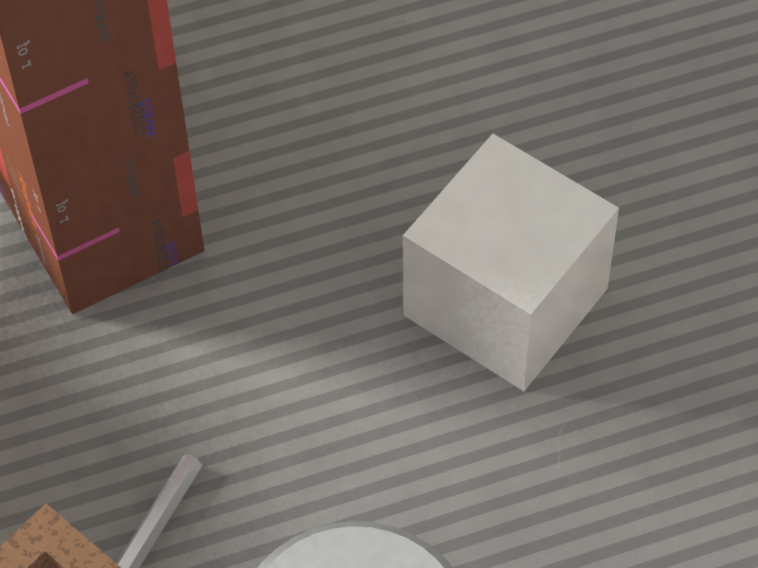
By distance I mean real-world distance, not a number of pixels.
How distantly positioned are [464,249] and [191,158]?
0.149 meters

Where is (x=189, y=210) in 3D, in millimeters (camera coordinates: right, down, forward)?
(-74, -29, 858)

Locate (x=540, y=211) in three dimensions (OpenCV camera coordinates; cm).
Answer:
(6.1, -2.7, 82.5)

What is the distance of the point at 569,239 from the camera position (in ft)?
2.685

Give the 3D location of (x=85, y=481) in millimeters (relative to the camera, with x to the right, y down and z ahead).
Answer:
(-111, 75, 833)

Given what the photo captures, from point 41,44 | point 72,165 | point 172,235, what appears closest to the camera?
point 41,44

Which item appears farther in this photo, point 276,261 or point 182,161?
point 276,261

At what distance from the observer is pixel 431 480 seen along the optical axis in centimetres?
83.1

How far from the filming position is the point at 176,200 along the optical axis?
84.7 centimetres

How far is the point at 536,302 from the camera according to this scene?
80.4 cm

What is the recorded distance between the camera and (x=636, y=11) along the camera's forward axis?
0.948m

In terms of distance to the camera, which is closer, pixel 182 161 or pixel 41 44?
pixel 41 44

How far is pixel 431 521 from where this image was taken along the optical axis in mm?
823

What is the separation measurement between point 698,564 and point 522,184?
15.6 centimetres

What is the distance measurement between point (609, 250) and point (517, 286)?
5.6 centimetres

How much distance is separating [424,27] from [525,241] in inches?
6.38

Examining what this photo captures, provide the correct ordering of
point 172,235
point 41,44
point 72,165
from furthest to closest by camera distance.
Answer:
1. point 172,235
2. point 72,165
3. point 41,44

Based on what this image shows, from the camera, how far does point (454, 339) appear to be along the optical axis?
0.857 metres

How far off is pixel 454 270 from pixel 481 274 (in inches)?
0.42

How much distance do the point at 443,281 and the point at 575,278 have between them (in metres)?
0.049

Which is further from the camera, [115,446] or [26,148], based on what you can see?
[115,446]

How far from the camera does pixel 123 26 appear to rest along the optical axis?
0.749 m

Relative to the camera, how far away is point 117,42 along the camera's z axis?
0.754 metres
